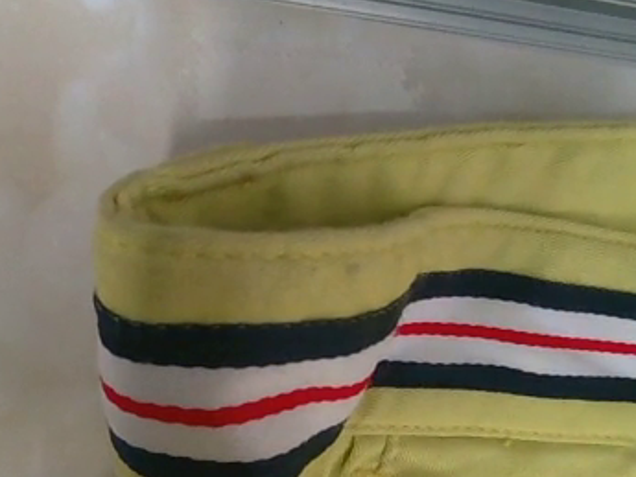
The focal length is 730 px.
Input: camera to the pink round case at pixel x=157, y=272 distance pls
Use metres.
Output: not in this picture
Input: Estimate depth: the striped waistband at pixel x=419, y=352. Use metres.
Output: about 0.113 metres
